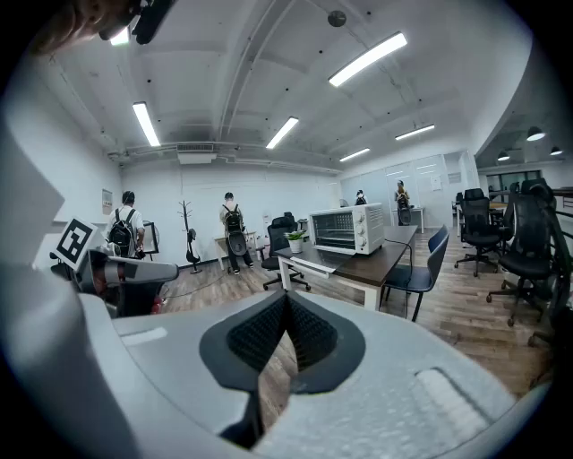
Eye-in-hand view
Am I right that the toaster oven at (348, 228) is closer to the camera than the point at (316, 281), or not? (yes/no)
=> Yes.
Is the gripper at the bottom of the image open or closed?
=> The gripper is open, with a gap between its two dark jaws.
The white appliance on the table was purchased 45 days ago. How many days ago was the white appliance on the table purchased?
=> 45 days ago
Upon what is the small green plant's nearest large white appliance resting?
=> The white appliance is resting on a table with a dark top.
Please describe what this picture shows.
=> The picture is a wide-angle view over a gripper into a bright office-like room with wooden flooring, tables, dark chairs, a white countertop appliance and several people in the background.
